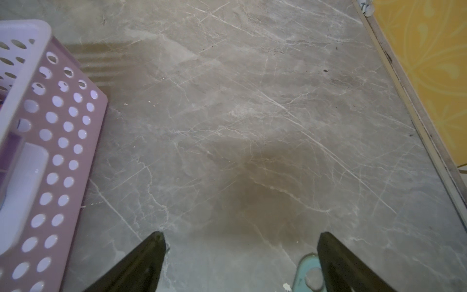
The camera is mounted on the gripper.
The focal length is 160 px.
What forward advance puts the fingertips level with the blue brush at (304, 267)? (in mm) roughly 26 mm
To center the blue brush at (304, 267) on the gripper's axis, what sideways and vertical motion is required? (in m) 0.060 m to the right; 0.071 m down
